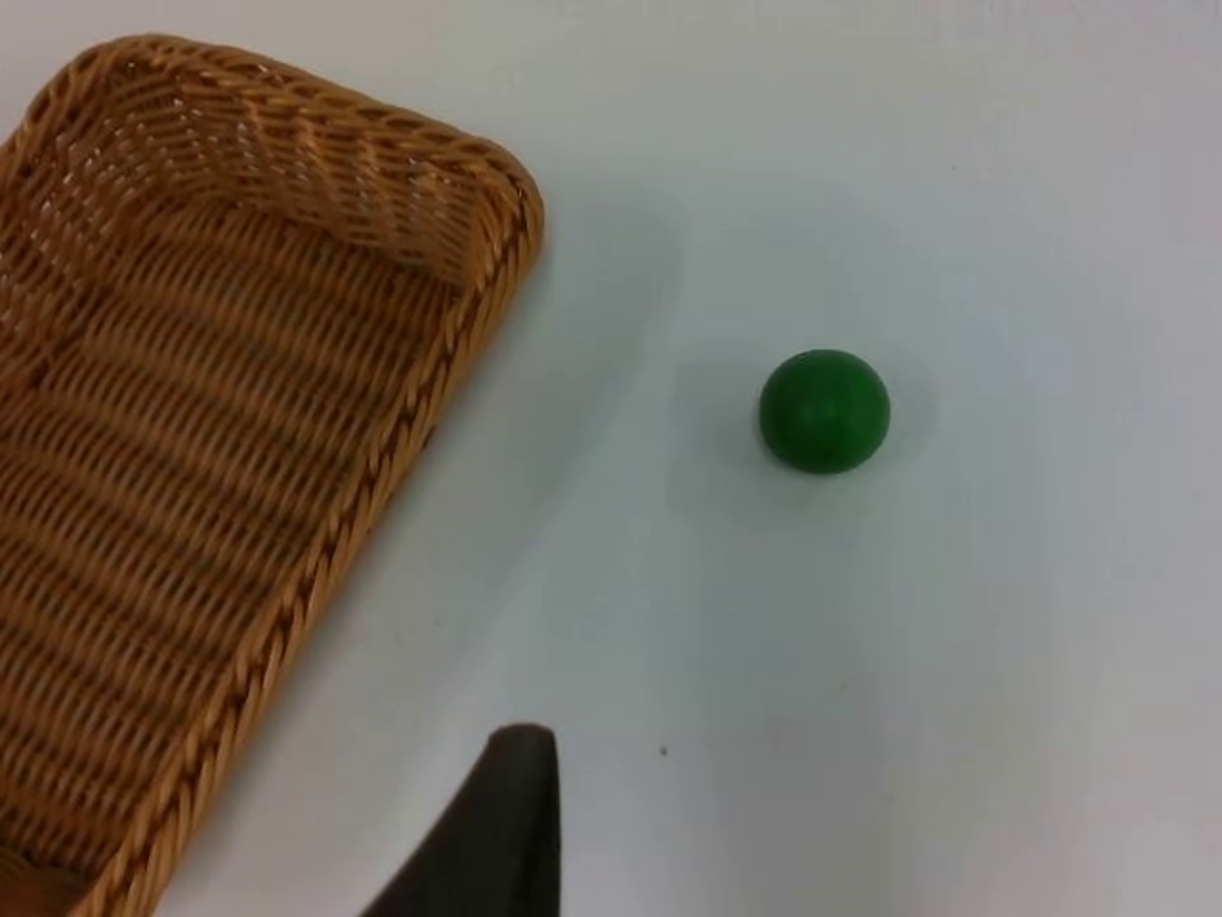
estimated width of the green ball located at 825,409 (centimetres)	4
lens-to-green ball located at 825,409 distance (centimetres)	38
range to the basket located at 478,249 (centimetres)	39
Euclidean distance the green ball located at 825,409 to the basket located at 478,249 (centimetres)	13
